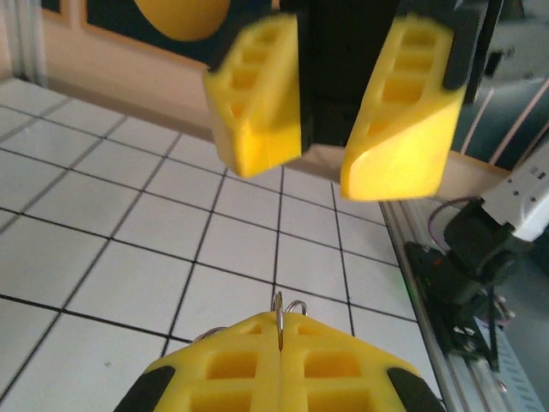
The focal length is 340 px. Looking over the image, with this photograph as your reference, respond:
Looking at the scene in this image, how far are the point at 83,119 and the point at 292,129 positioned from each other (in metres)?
0.541

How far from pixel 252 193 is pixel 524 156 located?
1.936 ft

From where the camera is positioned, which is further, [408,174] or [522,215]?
[522,215]

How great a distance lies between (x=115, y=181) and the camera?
0.467 m

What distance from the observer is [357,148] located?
0.088 metres

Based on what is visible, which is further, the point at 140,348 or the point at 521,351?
the point at 521,351

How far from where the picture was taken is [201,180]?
53.3 centimetres

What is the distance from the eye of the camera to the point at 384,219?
0.626 meters

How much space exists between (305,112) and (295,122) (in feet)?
0.050

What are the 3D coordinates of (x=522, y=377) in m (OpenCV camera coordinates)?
(0.317, 0.214, 0.426)

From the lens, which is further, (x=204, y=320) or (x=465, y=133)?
(x=465, y=133)

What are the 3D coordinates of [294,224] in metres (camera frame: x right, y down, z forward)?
(0.033, 0.025, 0.523)

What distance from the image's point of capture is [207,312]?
0.356 m

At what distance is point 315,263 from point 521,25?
341mm

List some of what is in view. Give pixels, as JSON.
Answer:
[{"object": "thin silvery keyring", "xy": [279, 317]}]

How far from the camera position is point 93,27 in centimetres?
60.6

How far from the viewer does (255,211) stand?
20.34 inches

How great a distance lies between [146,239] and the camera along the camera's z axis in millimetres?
405
